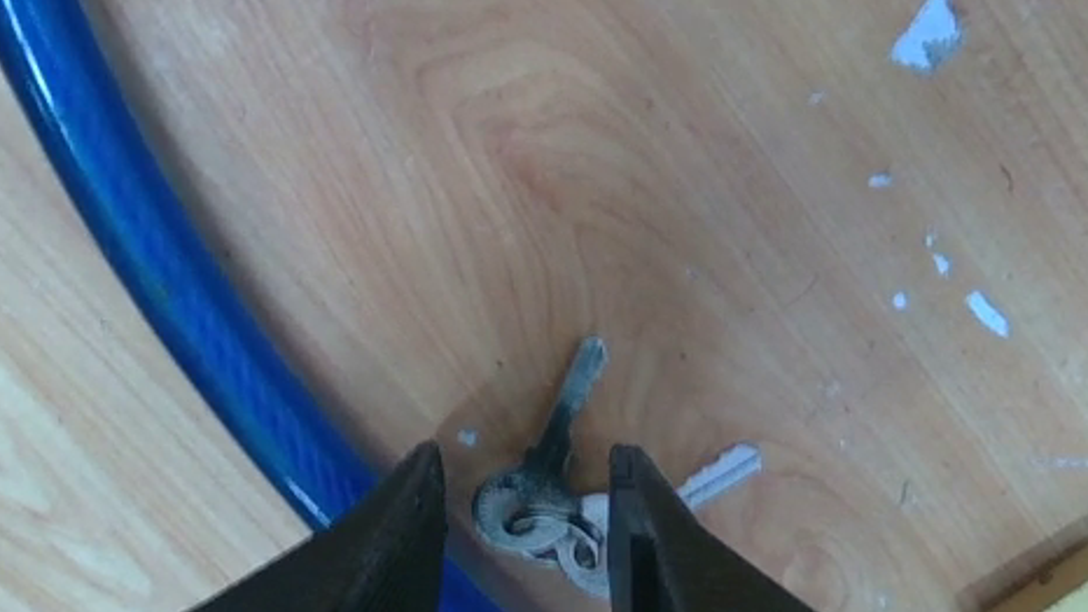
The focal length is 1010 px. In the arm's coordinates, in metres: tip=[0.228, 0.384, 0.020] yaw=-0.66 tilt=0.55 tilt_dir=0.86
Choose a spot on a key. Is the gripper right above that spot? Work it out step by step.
Key: pixel (526, 503)
Where the gripper would land: (529, 466)
Error right in the image: about -0.001 m
Error up in the image: about -0.006 m
Image right, in the arm's axes = (cos(yaw), sin(yaw)) = (cos(-0.66), sin(-0.66)) = (0.790, -0.613)
Image up, in the arm's axes = (-sin(yaw), cos(yaw)) = (0.613, 0.790)
Move = error right * image right + error up * image up = -0.001 * (0.790, -0.613) + (-0.006) * (0.613, 0.790) = (-0.004, -0.004) m
Goal = tip + move = (0.228, 0.384) + (-0.004, -0.004) = (0.224, 0.380) m
Distance to move = sqrt((-0.004)^2 + (-0.004)^2) = 0.006 m
Lined up (within 0.02 m)? 0.006 < 0.02, so yes
